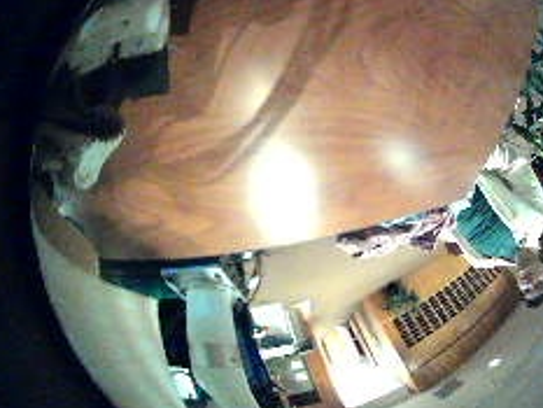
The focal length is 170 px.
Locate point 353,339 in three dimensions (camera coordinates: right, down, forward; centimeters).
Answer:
(232.1, 486.8, 485.8)

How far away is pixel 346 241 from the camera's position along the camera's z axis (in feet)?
1.622

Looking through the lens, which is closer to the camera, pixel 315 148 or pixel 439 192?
pixel 315 148

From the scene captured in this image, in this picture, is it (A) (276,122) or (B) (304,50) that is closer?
(B) (304,50)

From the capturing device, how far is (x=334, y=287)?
2633mm

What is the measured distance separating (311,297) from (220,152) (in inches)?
121.20

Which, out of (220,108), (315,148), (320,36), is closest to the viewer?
(320,36)

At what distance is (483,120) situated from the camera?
3.56 inches

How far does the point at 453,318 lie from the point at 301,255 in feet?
15.086

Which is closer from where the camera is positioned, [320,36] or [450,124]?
[320,36]

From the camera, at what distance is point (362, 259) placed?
212.6 cm

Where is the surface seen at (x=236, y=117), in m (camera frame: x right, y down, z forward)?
(-0.025, -0.053, 0.108)

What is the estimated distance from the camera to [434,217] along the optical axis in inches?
14.45

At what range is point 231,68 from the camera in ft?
0.286

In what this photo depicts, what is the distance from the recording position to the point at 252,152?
125 millimetres

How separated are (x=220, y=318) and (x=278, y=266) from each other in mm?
1622

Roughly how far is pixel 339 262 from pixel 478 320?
452.1 cm

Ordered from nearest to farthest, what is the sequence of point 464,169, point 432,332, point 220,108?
point 220,108
point 464,169
point 432,332

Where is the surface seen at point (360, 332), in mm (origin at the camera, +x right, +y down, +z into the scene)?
(2458, 4389, 4599)

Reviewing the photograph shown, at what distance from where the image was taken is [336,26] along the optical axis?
67 mm

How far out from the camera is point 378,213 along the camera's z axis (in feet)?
0.628

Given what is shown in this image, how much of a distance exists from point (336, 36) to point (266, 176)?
10.8 cm
